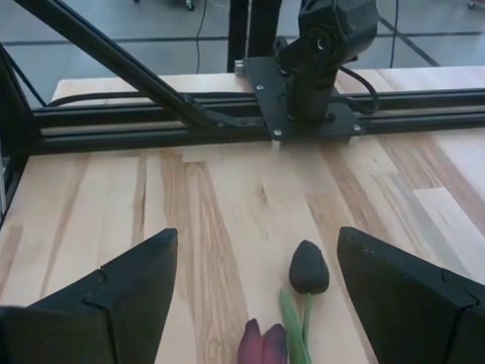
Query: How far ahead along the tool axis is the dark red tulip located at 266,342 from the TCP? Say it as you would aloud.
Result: ten centimetres
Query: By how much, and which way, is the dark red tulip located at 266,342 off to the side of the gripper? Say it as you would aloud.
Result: right two centimetres
